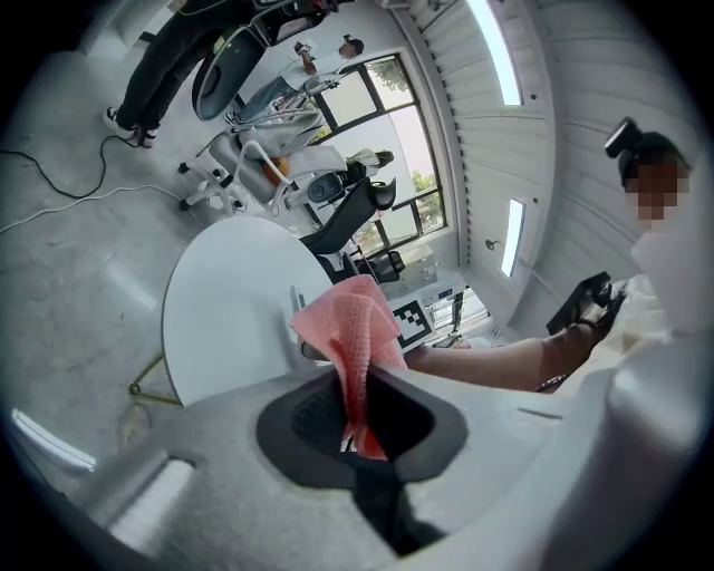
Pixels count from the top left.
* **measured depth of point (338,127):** 86 in
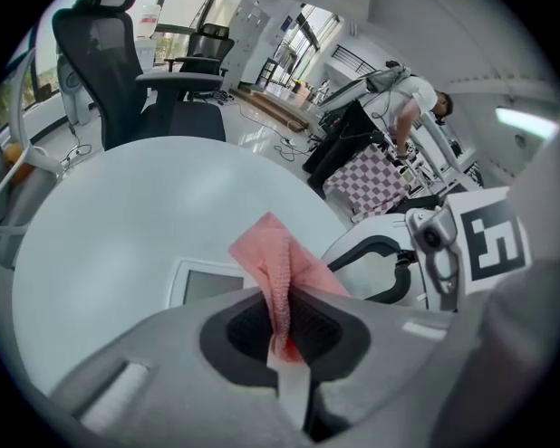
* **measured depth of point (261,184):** 8 in
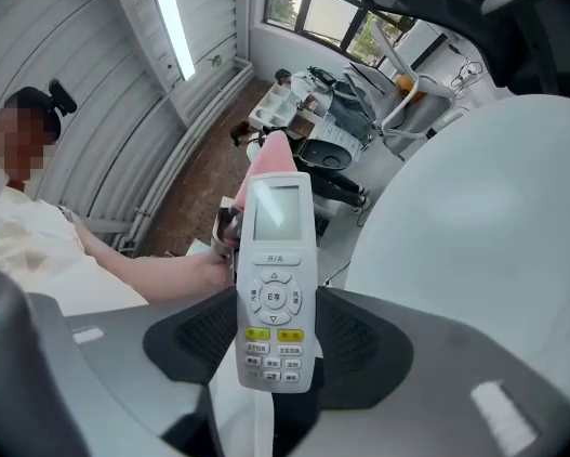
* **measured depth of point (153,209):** 83 in
